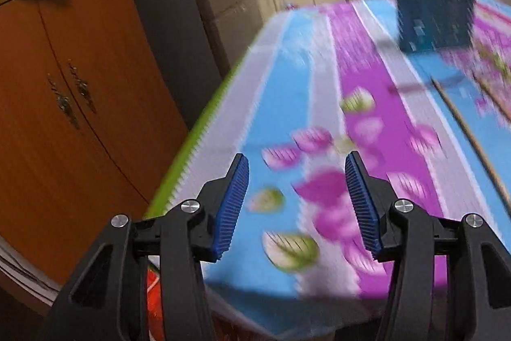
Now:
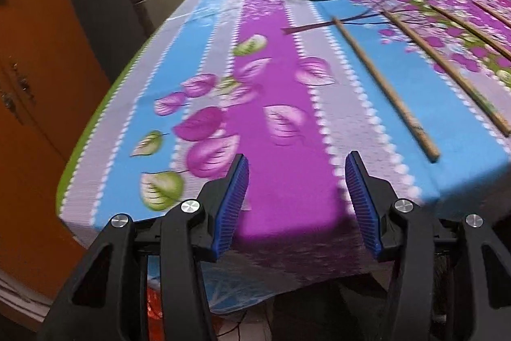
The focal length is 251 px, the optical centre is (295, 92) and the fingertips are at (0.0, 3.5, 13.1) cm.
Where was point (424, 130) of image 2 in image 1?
out of view
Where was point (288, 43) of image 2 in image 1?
[396, 105]
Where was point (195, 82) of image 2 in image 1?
[308, 137]
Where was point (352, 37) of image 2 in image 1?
[453, 105]
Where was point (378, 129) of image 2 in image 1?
[483, 205]
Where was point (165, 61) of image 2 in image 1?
[263, 104]
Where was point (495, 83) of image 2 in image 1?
out of view
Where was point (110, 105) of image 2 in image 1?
[203, 142]
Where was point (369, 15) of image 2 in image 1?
[462, 78]
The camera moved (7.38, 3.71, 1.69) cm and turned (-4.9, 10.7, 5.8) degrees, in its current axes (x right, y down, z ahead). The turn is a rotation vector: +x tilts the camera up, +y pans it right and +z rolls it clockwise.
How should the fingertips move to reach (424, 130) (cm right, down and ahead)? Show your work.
Match in image 1: out of view, so can't triangulate
Depth ≈ 15.5 cm
Right of the camera ≈ 8.9 cm
Down from the camera ≈ 2.6 cm
From the fingertips = (right, down, depth) − fingertips = (8.9, 2.6, 15.5) − (0.0, 3.5, 13.1) = (8.9, -0.9, 2.4) cm
Between the fingers? no
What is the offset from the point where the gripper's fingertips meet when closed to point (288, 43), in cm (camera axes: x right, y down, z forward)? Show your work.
Match in image 1: (396, 105)
Lens distortion: too large to triangulate
Depth ≈ 28.4 cm
Right of the camera = (x − centre x) × depth ÷ focal length = (288 − 295) × 28.4 ÷ 251 = -0.8 cm
Down from the camera = (y − centre y) × depth ÷ focal length = (43 − 92) × 28.4 ÷ 251 = -5.5 cm
From the fingertips = (right, down, depth) − fingertips = (-0.8, -5.5, 28.4) − (0.0, 3.5, 13.1) = (-0.8, -9.0, 15.3) cm
Between the fingers? no
